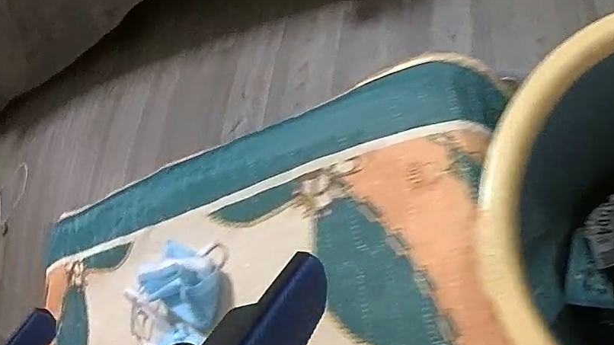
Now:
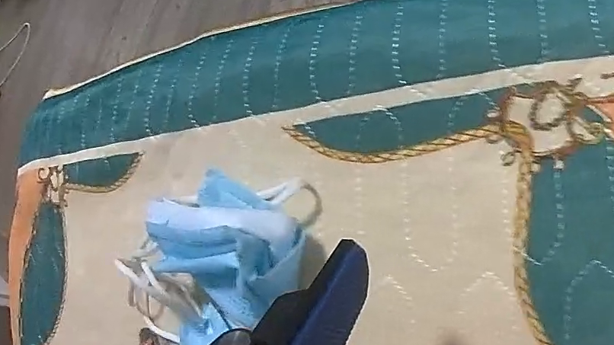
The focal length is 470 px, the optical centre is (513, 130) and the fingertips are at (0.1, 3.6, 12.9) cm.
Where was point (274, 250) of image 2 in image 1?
[199, 275]
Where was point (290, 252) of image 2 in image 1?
[208, 276]
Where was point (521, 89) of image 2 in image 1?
[307, 175]
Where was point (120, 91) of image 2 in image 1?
[116, 207]
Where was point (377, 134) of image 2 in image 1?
[249, 210]
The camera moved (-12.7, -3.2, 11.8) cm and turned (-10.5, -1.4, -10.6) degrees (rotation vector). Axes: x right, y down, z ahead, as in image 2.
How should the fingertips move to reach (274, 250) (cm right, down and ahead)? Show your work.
Match in image 1: (199, 275)
Lens distortion: too large to triangulate
Depth by eye ≈ 14.7 cm
Right of the camera ≈ -8.5 cm
Down from the camera ≈ 4.3 cm
Offset = (right, down, depth) - fingertips = (-8.5, 4.3, 14.7) - (0.1, 3.6, 12.9) = (-8.6, 0.7, 1.8) cm
If I closed now, would that point be between the fingertips? no
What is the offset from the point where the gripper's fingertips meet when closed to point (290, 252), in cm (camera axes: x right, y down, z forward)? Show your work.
Match in image 1: (208, 276)
Lens distortion: too large to triangulate
Depth by eye ≈ 15.1 cm
Right of the camera ≈ -8.0 cm
Down from the camera ≈ 4.4 cm
Offset = (right, down, depth) - fingertips = (-8.0, 4.4, 15.1) - (0.1, 3.6, 12.9) = (-8.1, 0.8, 2.2) cm
If I closed now, would that point be between the fingertips? no
